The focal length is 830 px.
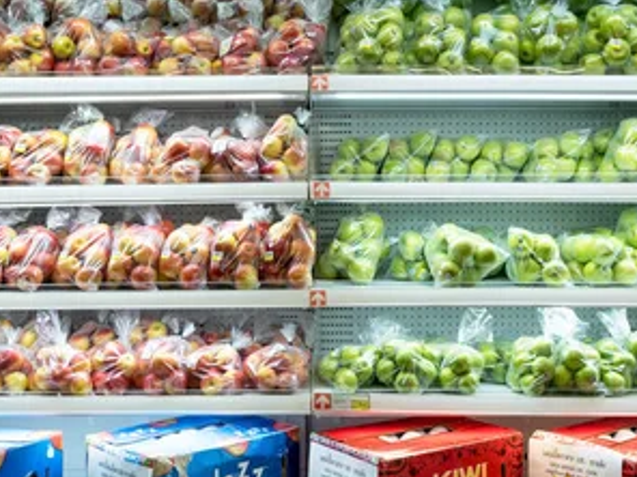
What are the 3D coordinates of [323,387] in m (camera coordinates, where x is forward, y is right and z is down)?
(2.39, 0.02, 0.44)

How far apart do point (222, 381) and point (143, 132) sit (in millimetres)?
810

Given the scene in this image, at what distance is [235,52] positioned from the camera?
2.52 meters

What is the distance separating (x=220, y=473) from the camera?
224 cm

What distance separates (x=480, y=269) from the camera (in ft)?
7.98

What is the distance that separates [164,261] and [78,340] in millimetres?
398

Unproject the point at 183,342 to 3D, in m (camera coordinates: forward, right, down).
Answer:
(2.51, -0.41, 0.32)

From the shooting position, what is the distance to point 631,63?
2.49 metres

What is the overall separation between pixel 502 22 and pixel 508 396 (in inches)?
45.1

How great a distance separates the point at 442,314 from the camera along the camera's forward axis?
2.82 m

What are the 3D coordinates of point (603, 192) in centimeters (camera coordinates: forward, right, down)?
(235, 82, -13)

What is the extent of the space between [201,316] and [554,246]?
1147mm

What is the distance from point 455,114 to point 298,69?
644mm

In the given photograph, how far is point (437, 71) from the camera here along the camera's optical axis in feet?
7.99

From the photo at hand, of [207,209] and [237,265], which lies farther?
[207,209]

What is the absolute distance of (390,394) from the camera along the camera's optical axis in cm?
234

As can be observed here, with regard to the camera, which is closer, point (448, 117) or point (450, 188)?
point (450, 188)

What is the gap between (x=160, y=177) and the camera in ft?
8.08

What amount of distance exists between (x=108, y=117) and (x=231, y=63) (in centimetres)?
53

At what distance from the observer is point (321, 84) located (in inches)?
93.3
